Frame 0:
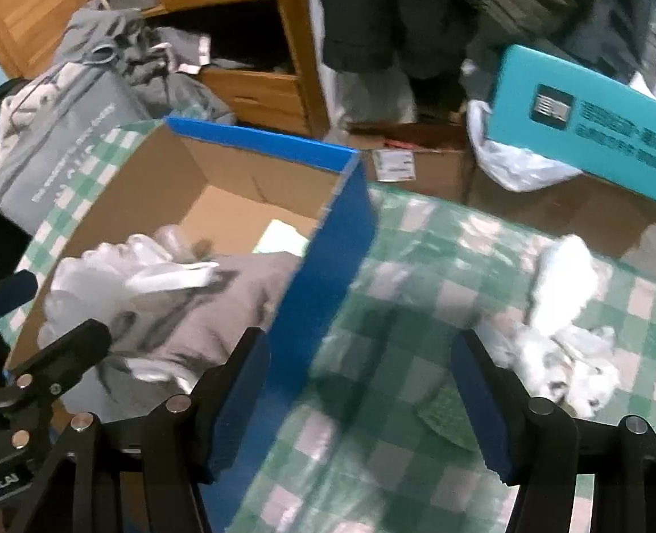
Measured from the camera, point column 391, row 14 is 40.9 cm away.
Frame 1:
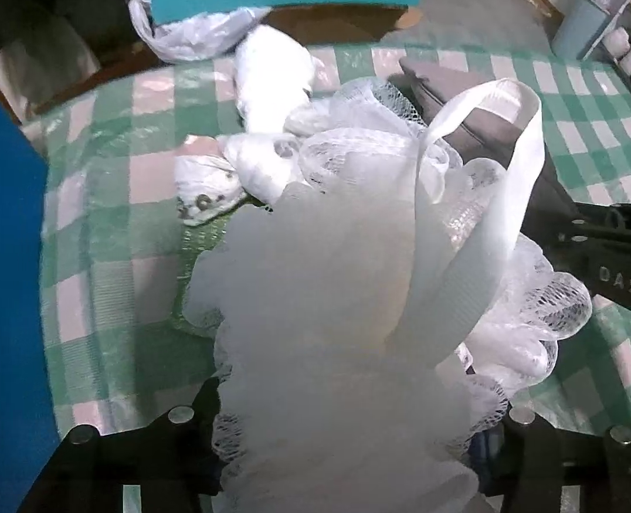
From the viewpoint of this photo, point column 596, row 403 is 18.1 cm away.
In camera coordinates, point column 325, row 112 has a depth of 17.7 cm.
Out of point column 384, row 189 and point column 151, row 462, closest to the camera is point column 151, row 462.
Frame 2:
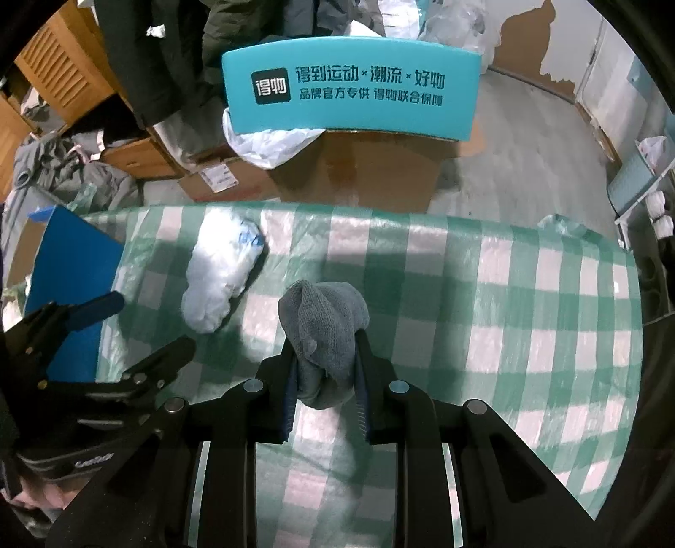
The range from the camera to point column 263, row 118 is 31.6 cm.
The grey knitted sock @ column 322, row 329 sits 9.5 cm from the camera.
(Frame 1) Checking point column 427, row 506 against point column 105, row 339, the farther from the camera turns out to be point column 105, row 339.
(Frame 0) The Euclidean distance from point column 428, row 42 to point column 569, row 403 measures 47.7 cm.
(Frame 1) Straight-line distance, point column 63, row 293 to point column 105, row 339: 4.4 cm.
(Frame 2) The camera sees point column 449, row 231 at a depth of 18.2 cm.
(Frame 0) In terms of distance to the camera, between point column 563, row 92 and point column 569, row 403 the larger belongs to point column 563, row 92.
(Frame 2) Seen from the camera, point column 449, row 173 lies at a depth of 63.6 cm.
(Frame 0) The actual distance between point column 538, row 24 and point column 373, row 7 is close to 23.5 cm.
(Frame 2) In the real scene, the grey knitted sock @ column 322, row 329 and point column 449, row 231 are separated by 13.9 cm, point to point.
